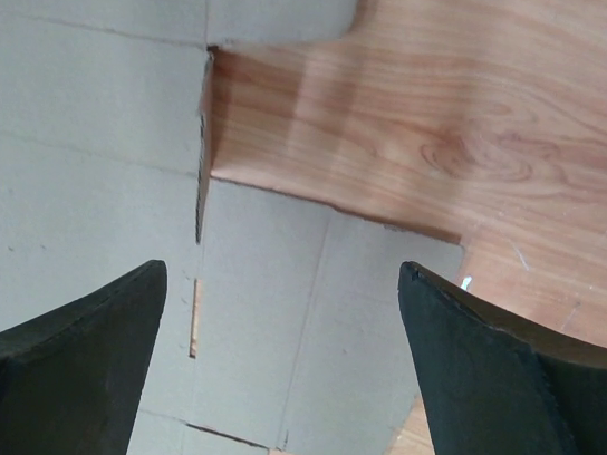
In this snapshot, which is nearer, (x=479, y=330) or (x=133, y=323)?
(x=479, y=330)

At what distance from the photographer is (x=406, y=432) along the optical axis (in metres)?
0.263

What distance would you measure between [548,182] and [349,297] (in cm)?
10.5

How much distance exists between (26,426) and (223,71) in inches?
6.01

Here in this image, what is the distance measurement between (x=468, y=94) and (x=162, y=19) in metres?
0.130

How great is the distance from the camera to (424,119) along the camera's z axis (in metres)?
0.180

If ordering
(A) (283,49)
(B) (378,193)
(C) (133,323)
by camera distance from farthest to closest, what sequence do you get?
(B) (378,193)
(A) (283,49)
(C) (133,323)

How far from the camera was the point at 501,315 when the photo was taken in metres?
0.100

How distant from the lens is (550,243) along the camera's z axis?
0.643ft

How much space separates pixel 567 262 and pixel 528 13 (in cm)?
10.8

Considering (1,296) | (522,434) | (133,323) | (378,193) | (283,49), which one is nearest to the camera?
(522,434)

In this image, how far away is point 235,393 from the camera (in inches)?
10.73

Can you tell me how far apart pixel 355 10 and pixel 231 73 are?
5.7 centimetres

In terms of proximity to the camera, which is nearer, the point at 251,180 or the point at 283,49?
the point at 283,49

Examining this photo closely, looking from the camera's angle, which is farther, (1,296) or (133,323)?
(1,296)

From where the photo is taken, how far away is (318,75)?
7.05 inches

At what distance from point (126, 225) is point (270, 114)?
102 mm

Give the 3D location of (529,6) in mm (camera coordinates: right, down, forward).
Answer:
(82, -80, 157)

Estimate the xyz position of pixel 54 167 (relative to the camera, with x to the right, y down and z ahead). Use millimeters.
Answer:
(-131, -31, 220)

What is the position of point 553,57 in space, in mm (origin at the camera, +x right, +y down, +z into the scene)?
(94, -64, 163)

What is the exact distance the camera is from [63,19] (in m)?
0.185

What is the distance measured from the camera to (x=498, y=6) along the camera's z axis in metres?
0.158

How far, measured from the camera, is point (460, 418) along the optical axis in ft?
0.333
